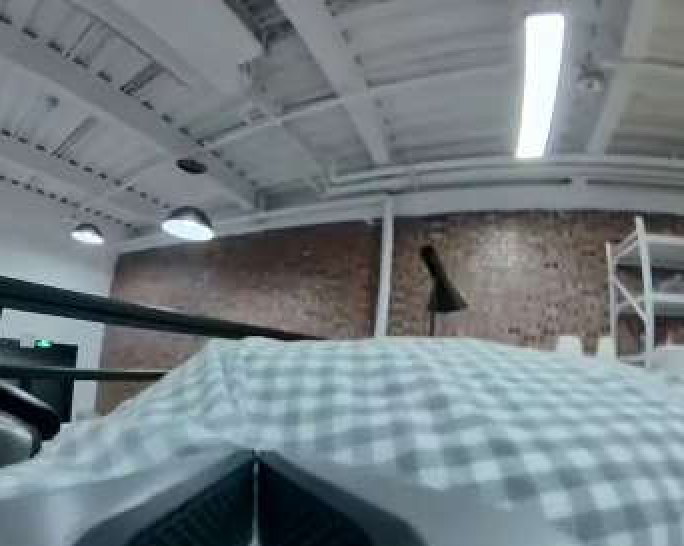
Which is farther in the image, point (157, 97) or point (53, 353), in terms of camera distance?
point (53, 353)

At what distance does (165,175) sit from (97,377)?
12.594 feet

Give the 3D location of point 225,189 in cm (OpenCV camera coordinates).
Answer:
(-139.2, -106.8, 348.7)

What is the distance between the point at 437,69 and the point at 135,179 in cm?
349.4

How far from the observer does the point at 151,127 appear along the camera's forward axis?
7.982 feet

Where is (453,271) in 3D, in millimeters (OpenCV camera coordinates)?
(1074, -28, 2992)

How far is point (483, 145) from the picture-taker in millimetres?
2956

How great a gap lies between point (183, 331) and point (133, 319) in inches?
8.24

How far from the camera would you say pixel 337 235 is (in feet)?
11.711

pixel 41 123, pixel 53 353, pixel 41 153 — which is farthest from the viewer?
pixel 53 353

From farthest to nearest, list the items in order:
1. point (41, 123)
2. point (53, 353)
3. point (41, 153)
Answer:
point (53, 353), point (41, 153), point (41, 123)

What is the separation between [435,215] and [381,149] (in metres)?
0.899

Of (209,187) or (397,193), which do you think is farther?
(209,187)

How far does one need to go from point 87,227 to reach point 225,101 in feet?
10.824

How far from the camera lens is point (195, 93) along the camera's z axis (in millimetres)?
2326

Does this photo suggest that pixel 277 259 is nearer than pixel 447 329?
No

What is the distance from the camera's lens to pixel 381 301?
3.029 meters

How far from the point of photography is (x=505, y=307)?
2.736 meters

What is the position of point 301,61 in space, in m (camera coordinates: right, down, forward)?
(-0.229, -1.625, 2.097)

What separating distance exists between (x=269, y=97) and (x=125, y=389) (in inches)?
212.39

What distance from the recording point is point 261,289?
12.353 ft

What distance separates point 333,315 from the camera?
10.915ft

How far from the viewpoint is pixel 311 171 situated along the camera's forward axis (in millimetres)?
3294
